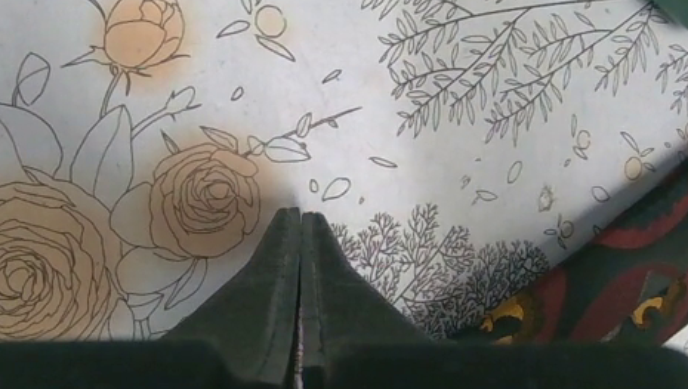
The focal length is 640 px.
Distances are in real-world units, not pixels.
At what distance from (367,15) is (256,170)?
0.159 feet

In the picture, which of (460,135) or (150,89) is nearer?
(150,89)

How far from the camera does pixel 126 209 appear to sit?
5.28 inches

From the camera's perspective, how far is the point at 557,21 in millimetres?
190

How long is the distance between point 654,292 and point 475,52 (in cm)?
9.6

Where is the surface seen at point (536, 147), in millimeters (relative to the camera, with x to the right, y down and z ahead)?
(57, -14, 192)

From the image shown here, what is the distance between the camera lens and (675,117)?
0.734 ft

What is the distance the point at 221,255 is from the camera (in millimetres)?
146

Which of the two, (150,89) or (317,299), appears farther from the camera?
(150,89)

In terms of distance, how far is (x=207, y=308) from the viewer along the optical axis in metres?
0.090

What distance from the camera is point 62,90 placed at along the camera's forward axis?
0.409ft

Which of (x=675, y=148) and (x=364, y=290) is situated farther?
(x=675, y=148)

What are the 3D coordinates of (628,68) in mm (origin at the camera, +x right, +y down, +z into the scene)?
(92, -41, 209)

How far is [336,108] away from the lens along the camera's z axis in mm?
157

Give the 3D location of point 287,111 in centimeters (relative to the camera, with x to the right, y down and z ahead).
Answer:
(-1.4, -2.0, 15.0)

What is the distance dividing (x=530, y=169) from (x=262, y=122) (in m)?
0.087

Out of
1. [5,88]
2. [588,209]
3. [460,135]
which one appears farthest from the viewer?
[588,209]

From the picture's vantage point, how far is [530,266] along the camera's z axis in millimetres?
196

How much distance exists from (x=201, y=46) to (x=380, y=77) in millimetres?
48

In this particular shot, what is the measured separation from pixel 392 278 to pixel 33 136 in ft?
0.311

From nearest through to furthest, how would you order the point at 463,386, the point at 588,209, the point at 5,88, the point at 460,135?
the point at 463,386
the point at 5,88
the point at 460,135
the point at 588,209

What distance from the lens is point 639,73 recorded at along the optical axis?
21.2 cm

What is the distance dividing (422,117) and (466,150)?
1.8 centimetres
